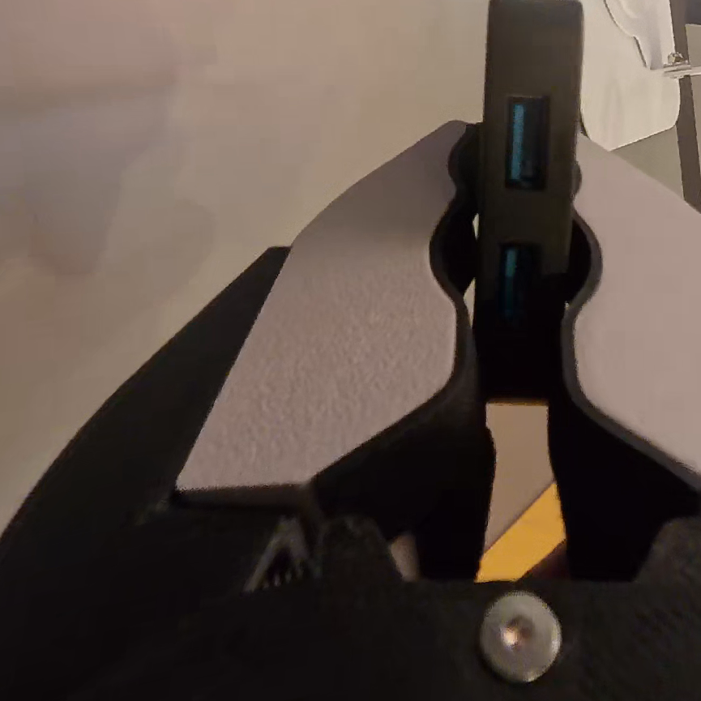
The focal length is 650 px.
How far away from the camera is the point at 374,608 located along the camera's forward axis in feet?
0.19

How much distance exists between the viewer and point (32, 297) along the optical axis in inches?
7.30

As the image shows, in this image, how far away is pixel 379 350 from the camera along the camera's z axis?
0.266 feet

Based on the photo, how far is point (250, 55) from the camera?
0.688 feet

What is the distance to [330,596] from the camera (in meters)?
0.06

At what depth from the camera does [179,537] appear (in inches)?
2.78

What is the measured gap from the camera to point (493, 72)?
79mm

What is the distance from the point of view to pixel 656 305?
7.8 centimetres

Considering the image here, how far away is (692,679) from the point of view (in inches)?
1.96
